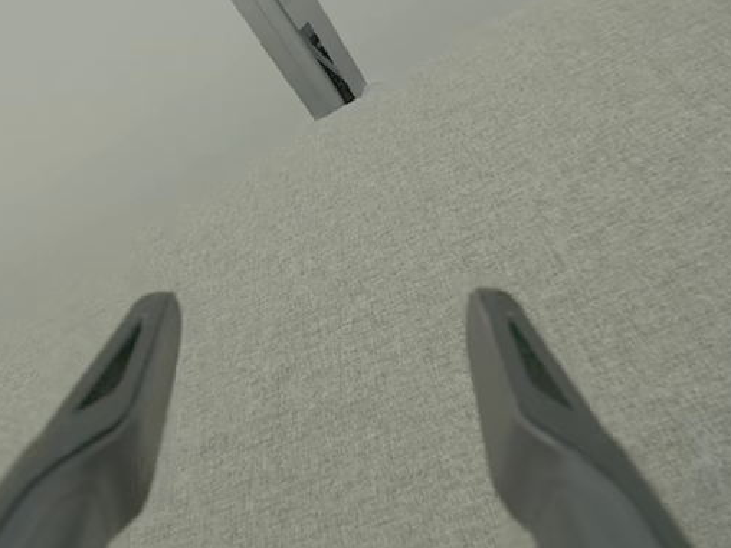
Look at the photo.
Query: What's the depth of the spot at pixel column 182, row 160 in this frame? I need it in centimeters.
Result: It's 73.0 cm away.
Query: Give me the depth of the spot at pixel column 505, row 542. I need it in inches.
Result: The camera is 7.1 in from the spot at pixel column 505, row 542.
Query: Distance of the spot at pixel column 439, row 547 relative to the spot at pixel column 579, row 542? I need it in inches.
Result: I get 4.8 in.
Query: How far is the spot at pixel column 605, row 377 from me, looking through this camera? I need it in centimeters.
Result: It's roughly 19.8 cm from the lens.
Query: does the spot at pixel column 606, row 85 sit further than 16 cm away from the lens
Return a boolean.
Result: True
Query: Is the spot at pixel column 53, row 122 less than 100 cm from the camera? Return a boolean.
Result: True
